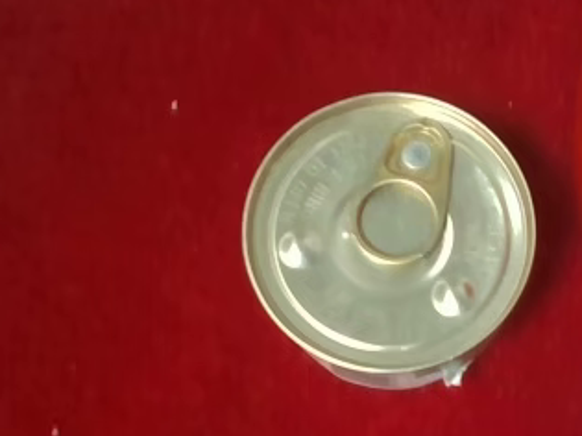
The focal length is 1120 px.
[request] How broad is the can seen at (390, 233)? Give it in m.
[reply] 0.07 m
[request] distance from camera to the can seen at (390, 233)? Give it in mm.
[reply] 256 mm
